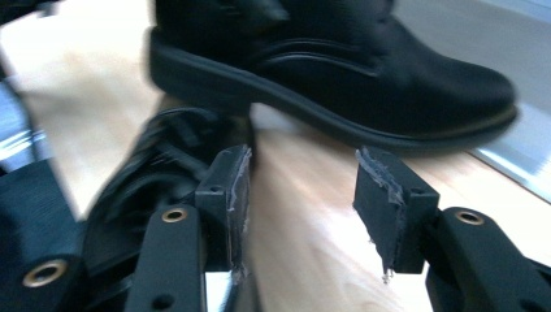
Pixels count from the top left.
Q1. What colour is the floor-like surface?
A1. Light tan

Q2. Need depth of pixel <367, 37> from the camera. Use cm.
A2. 17.5

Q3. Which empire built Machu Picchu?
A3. Machu Picchu was built by the Inca Empire.

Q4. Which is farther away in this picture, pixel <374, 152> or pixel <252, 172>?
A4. pixel <252, 172>

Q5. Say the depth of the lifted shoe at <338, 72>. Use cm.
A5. 18.5

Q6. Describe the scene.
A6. A gripper's two dark jaws reach in from the bottom of the view, over a light wood-like surface. Beyond them a black shoe appears side-on at the top, with another black shoe below it on the left. The background is blurry, with a pale grey area at the upper right.

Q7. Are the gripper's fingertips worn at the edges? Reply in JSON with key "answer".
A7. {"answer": "yes"}

